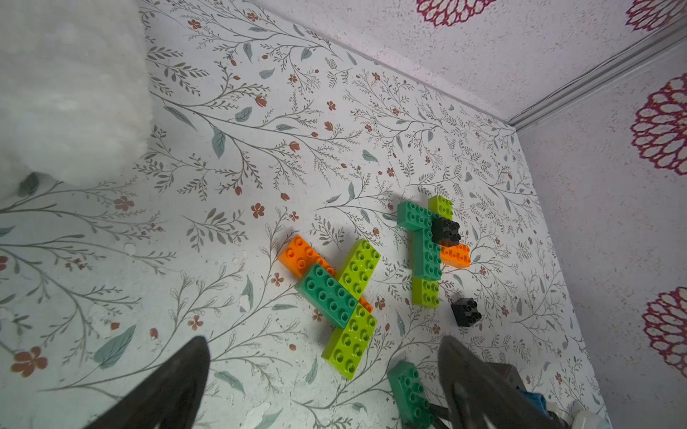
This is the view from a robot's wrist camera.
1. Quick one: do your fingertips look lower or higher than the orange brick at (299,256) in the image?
In the image, the fingertips appear lower than the orange brick at (299,256).
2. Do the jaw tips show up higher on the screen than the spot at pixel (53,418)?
Yes.
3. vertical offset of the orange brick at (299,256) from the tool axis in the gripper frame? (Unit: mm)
Move the gripper 79 millimetres down.
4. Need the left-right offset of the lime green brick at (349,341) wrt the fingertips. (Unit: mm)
Around 24 millimetres right.
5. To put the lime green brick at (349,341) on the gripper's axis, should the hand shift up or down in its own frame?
Go down.
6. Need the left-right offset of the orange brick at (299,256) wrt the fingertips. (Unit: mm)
Around 32 millimetres left.
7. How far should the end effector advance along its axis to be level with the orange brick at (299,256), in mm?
About 162 millimetres along the axis.
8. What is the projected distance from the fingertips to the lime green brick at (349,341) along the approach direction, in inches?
Around 4.2 inches to go.
